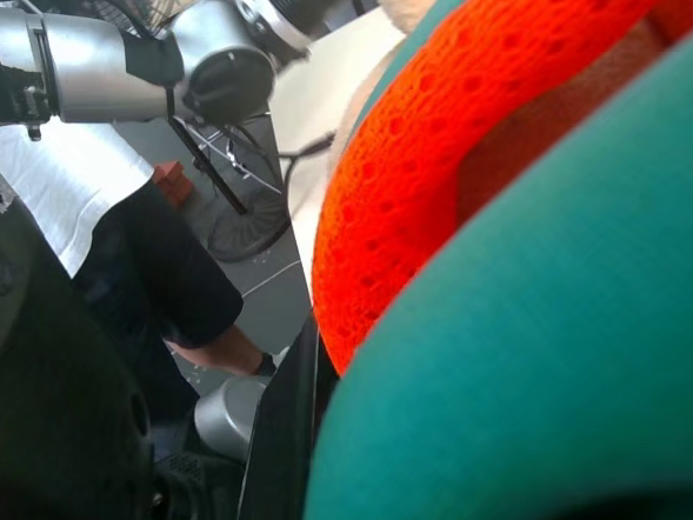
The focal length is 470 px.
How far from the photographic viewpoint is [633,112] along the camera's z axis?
1.81 inches

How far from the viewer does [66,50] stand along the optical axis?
0.276 metres

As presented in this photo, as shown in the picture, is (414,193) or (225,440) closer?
(414,193)

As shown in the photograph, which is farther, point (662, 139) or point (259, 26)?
point (259, 26)

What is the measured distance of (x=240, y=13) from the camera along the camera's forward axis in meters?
0.302

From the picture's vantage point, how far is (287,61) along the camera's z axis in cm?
32.5

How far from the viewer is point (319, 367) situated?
65 mm

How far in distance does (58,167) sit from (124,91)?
12.55 inches

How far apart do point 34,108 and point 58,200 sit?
1.025 feet

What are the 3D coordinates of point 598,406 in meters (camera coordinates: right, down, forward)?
(0.026, 0.015, 0.047)

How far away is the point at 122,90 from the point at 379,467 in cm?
31.5

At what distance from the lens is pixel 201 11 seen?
11.80 inches

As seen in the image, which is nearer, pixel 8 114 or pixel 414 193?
pixel 414 193

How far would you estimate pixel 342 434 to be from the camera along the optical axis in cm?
5.6

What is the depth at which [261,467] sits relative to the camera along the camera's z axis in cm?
6.4

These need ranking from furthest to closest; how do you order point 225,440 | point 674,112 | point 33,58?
point 225,440, point 33,58, point 674,112

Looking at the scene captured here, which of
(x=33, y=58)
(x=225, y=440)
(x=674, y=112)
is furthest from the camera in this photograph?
(x=225, y=440)

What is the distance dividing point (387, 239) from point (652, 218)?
29mm

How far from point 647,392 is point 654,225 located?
17 mm

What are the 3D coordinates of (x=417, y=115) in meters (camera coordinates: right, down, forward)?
(0.008, -0.017, 0.055)

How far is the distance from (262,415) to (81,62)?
0.975ft

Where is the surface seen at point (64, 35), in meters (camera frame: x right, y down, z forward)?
(-0.171, -0.136, 0.277)

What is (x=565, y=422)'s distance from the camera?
0.048 m
